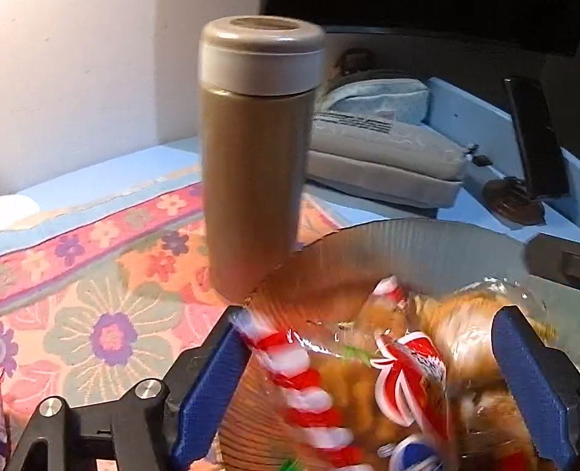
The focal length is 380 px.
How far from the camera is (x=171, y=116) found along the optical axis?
18.09 inches

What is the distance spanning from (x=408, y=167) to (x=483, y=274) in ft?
0.461

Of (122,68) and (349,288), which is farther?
(122,68)

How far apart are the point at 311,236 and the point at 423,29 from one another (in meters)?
0.336

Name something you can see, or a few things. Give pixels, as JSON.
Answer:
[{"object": "blurred red-striped snack bag", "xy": [359, 414]}]

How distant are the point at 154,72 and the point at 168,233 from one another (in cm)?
21.3

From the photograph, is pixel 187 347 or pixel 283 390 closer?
pixel 283 390

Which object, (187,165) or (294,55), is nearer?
(294,55)

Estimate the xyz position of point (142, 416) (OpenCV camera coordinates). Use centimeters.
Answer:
(-3.5, 4.0, 7.3)

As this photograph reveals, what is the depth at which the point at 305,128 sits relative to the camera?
8.26 inches

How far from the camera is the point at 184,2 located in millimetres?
367

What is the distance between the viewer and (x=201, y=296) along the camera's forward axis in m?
0.291

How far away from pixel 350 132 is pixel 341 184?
59mm

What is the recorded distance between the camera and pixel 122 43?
36.3cm

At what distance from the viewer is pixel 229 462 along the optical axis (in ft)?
0.472

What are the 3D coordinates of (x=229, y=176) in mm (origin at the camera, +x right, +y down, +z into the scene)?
(-36, -33, 213)

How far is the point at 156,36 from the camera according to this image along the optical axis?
37.9cm

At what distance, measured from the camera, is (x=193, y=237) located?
13.29 inches
